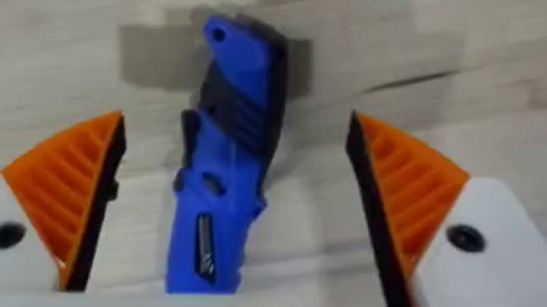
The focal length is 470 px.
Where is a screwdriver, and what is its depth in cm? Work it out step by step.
Pixel: (223, 211)
Edge pixels: (186, 151), (267, 167)
Size in pixels = sqrt((267 - 186)^2 + (167 - 151)^2) = 83 px
True size: about 4.5 cm
Depth = focal length * true size / size in pixels = 470 * 4.5 / 83 = 25.5 cm
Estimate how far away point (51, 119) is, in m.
0.28
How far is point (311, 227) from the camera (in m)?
0.32
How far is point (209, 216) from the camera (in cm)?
26.4
